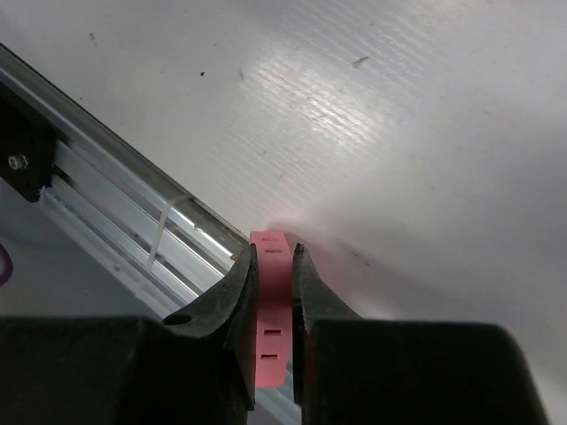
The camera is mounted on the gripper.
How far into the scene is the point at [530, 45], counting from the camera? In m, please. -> 0.119 metres
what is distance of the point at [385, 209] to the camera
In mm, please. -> 160 millimetres
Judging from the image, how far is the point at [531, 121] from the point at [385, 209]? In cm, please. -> 6.4 centimetres
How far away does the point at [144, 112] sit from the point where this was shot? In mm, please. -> 204 millimetres
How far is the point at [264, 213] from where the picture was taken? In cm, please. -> 18.9 centimetres
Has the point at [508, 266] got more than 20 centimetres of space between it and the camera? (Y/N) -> N
